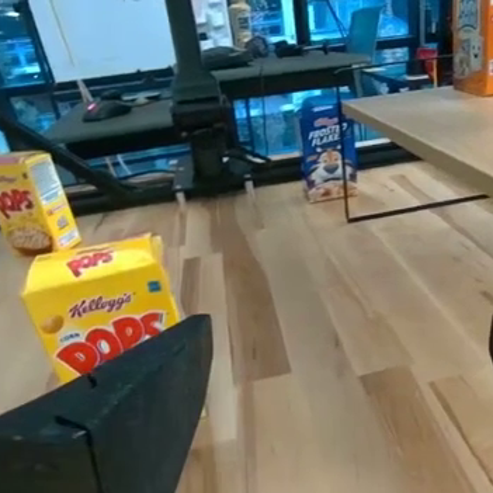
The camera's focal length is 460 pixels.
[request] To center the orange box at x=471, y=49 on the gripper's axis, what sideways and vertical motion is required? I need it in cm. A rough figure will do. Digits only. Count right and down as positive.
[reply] (+14, -9)
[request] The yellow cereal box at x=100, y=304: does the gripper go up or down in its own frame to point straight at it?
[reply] down
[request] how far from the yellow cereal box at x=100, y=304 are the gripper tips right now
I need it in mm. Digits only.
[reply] 189
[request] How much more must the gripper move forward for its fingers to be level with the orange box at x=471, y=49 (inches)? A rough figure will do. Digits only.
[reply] 15
